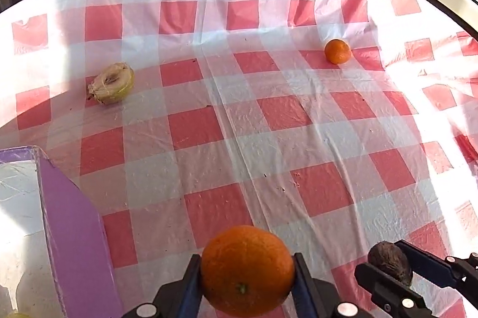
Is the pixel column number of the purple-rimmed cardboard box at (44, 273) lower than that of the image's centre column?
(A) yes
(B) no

A

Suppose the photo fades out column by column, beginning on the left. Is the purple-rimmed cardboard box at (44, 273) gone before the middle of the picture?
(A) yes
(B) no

A

